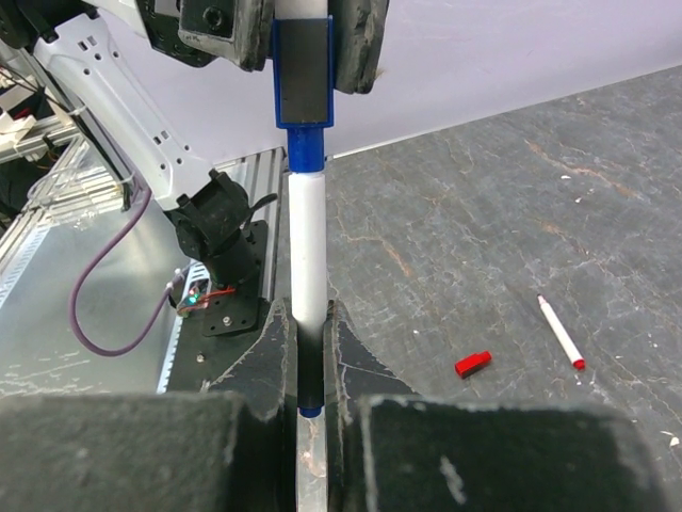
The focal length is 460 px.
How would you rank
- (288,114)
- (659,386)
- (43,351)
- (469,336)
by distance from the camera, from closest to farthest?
(288,114)
(659,386)
(469,336)
(43,351)

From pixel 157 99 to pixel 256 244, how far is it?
33.2 cm

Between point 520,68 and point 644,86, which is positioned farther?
point 520,68

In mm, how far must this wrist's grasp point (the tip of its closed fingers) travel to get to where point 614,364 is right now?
360

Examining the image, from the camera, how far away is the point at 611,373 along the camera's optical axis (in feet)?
1.307

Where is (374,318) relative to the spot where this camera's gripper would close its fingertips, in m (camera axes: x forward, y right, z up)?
(0.355, 0.045, -0.051)

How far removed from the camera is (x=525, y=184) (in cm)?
59.5

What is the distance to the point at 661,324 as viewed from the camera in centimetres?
41.8

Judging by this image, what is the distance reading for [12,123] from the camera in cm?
121.6

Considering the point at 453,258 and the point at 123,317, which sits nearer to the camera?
the point at 453,258

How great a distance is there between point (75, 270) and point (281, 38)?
0.756 metres

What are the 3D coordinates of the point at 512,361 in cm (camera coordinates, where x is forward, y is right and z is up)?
(42.9, 15.7, -9.7)

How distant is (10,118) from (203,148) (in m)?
0.779

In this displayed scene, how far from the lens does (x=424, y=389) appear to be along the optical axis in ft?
1.411

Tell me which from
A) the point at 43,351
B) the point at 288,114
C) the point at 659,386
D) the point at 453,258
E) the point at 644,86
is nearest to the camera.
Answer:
the point at 288,114

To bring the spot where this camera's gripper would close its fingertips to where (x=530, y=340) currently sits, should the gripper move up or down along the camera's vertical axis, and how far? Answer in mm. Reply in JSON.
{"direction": "down", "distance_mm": 62}

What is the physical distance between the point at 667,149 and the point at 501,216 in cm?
21.7

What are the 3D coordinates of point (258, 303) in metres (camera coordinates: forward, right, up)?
(0.552, -0.100, -0.057)

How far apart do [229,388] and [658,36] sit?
0.908 meters

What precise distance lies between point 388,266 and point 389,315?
0.073m

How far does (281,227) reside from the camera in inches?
26.13

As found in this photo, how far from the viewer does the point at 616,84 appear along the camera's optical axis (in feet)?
2.285

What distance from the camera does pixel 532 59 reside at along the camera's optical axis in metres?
0.746

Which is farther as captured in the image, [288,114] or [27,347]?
[27,347]

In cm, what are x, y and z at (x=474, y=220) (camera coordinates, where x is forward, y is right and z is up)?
(57.1, 16.3, 4.3)

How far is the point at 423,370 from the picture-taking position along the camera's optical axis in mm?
445

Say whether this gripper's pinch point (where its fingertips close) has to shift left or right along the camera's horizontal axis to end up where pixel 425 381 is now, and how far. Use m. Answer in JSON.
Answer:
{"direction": "right", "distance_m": 0.088}
